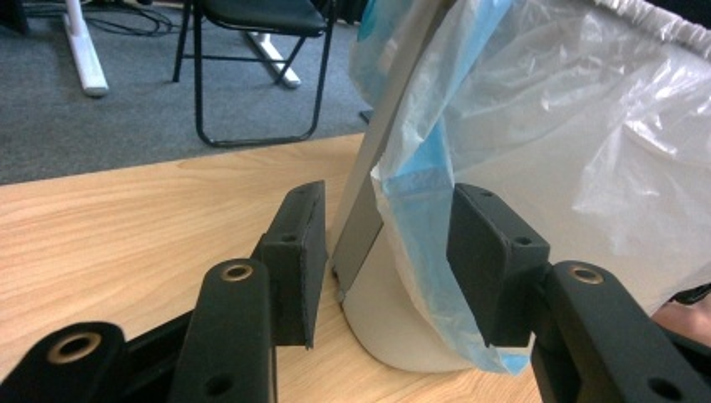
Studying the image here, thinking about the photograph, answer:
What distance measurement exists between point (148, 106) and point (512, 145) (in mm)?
1411

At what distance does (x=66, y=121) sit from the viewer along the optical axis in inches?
43.31

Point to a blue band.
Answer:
(420, 180)

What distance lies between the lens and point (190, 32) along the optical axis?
153.0cm

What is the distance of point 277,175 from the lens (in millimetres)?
366

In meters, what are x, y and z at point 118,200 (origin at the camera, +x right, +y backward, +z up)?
(-0.190, -0.289, 0.001)

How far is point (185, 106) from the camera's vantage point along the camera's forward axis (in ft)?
4.311

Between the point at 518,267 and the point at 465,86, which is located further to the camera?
the point at 465,86

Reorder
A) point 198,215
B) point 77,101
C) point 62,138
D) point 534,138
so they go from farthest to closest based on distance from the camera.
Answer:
point 77,101 → point 62,138 → point 198,215 → point 534,138

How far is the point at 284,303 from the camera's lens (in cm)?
7.9

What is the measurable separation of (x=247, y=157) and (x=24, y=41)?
4.895 ft

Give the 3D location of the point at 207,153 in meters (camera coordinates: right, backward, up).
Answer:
(-0.488, -1.194, 0.159)

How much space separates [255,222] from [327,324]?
10.9cm

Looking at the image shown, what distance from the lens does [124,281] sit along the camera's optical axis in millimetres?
248

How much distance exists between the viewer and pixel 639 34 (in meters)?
0.107

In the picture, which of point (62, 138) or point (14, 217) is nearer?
point (14, 217)

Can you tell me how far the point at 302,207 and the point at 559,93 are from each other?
8.8 centimetres

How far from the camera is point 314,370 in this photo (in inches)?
9.79
